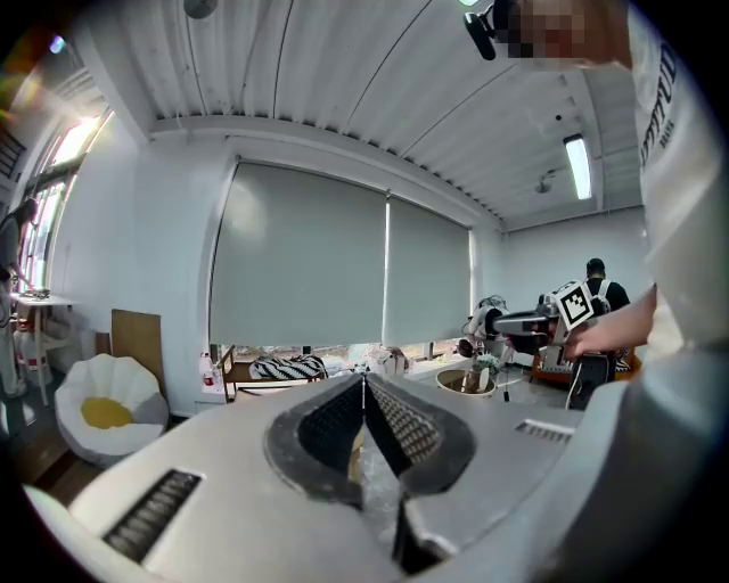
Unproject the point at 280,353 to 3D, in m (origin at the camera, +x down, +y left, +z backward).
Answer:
(0.703, 0.958, -1.788)

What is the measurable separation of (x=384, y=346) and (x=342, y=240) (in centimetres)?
124.4

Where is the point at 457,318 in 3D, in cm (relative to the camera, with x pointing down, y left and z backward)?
(41.1, -144.5, -249.2)

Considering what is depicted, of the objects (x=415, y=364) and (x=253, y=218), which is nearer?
(x=253, y=218)

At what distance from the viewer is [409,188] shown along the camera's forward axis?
1934 mm

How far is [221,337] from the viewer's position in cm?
123.7

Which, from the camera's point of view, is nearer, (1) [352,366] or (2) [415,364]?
(1) [352,366]

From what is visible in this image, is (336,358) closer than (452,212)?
Yes

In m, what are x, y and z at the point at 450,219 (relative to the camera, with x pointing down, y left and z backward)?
(-1.182, -1.383, -2.498)

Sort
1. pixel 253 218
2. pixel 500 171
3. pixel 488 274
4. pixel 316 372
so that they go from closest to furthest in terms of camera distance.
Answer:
pixel 316 372
pixel 253 218
pixel 500 171
pixel 488 274

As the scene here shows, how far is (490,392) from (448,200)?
2455 mm

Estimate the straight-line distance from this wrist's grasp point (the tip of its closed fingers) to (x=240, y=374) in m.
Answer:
1.323

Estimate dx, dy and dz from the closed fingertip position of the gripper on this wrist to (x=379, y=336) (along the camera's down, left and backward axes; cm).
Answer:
(44.9, -16.0, -178.9)

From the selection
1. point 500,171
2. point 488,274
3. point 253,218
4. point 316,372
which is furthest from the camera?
point 488,274

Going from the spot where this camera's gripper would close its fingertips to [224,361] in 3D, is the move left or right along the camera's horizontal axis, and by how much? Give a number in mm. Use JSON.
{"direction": "left", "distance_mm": 905}

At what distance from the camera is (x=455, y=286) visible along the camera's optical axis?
8.118 feet

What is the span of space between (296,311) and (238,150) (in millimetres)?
1708

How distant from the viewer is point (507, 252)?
9.765 ft

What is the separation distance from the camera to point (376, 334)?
6.166ft

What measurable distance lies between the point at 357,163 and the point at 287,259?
126.6 cm

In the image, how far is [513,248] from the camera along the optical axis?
2875mm

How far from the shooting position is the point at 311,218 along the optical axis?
1.591m

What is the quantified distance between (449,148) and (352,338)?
93.06 inches

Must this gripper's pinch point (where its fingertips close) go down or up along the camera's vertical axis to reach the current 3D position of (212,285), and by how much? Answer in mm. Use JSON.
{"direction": "up", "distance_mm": 113}

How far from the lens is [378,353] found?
5.830 ft

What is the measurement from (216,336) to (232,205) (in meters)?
1.207

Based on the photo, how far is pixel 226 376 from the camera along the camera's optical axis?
879mm
